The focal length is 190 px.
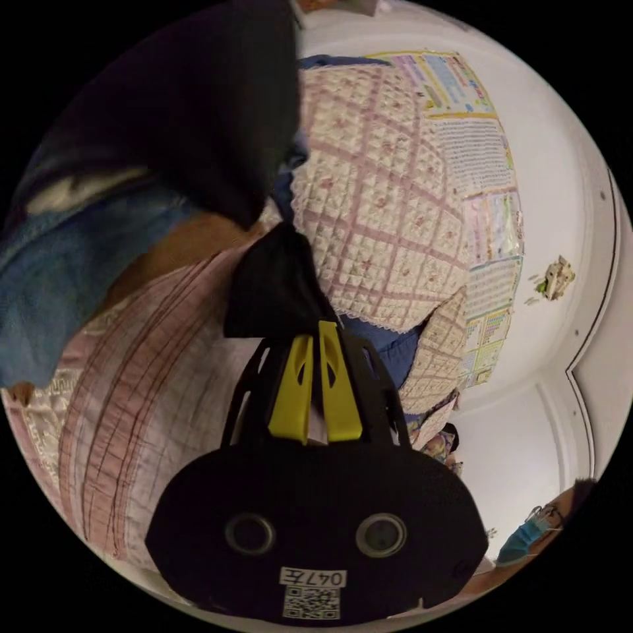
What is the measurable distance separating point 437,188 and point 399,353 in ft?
2.93

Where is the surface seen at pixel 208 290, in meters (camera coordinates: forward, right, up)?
(0.249, -0.166, 0.048)

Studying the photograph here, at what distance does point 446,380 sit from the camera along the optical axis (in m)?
1.37

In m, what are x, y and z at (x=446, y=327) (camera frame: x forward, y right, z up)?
(1.029, 0.828, -0.033)

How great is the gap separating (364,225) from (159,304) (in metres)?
0.59

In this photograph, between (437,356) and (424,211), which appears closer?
(424,211)

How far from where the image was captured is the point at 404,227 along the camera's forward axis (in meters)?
0.59

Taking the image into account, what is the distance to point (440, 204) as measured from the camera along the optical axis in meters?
0.58

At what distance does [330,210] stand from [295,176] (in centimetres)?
14.8

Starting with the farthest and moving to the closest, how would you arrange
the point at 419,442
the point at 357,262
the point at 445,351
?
the point at 419,442 → the point at 445,351 → the point at 357,262

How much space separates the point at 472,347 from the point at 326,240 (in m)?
2.37

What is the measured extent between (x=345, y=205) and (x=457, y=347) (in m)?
1.26

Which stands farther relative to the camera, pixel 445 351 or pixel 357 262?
pixel 445 351

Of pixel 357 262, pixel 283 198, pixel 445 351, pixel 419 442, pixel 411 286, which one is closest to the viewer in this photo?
pixel 283 198

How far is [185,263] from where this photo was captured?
224mm

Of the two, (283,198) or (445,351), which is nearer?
(283,198)

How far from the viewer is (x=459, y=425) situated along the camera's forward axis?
2665mm

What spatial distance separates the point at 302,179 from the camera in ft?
1.45

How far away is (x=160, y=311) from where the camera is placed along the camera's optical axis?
17.9cm

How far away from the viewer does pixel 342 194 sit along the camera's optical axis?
48.8cm

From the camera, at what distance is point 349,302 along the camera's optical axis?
2.355 ft

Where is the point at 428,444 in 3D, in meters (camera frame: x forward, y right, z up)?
(2.408, 1.861, -2.055)

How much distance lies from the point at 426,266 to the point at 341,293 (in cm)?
41.3
